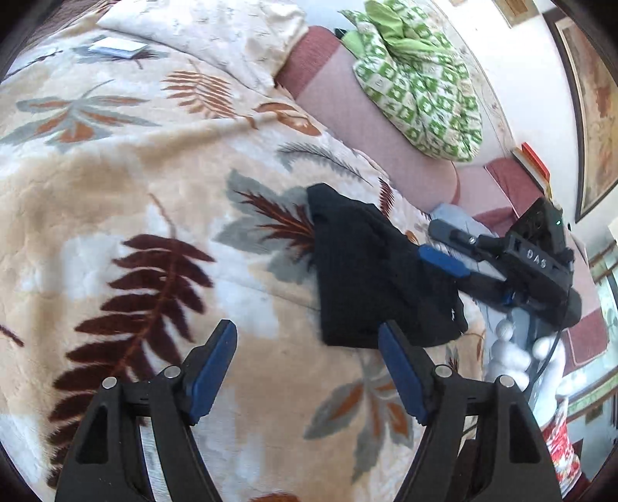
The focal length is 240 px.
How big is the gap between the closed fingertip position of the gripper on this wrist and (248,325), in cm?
4.0

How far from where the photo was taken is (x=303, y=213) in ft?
0.83

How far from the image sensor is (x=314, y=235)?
0.791 feet

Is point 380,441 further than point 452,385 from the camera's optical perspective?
Yes

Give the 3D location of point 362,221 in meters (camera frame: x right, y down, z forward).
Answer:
(0.058, -0.040, 0.244)

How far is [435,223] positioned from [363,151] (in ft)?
1.53

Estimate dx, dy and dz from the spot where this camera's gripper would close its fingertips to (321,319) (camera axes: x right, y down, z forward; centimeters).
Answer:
(1.1, 1.2, 4.8)

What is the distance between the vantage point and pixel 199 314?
4.87 inches

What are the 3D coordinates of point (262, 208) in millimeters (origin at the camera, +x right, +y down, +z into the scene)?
(-41, -46, 210)

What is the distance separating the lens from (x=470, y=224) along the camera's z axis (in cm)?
64.1

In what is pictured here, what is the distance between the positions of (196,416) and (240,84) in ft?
1.42

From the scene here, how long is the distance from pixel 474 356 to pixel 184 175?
0.56m

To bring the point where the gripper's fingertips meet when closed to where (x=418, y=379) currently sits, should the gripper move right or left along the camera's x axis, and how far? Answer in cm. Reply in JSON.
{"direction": "right", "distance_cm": 3.9}

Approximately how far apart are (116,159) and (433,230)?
0.24 metres

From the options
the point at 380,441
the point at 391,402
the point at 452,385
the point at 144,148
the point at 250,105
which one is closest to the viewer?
the point at 452,385

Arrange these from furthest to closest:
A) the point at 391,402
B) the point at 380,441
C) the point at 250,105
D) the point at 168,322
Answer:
the point at 250,105, the point at 391,402, the point at 380,441, the point at 168,322

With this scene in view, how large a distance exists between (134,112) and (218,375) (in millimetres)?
229

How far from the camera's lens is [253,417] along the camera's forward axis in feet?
0.37

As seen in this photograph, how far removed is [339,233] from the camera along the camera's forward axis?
0.23 metres

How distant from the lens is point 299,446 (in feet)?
0.39

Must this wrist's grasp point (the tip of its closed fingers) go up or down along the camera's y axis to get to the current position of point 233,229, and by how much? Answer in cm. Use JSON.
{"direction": "up", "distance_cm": 5.8}

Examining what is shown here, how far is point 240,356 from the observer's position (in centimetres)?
12.8

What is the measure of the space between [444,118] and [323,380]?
576 mm

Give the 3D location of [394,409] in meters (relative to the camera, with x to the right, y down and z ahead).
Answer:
(0.088, 0.153, 0.194)

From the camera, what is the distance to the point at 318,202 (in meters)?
0.24

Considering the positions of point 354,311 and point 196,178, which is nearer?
point 196,178
